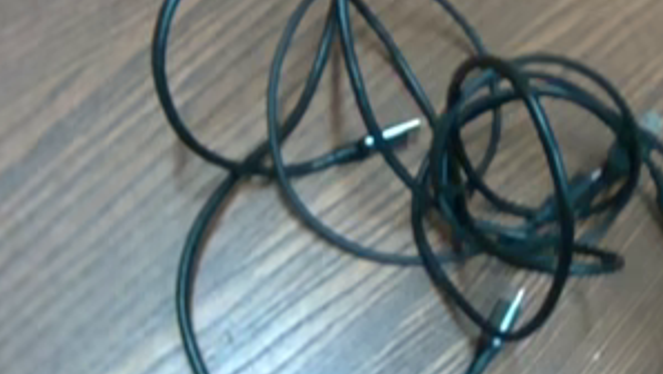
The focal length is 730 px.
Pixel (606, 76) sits 38.1 cm from the camera.
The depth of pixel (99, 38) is 36.9 cm.
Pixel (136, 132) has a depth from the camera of 34.8 cm.
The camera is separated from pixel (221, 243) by 32.6 cm.
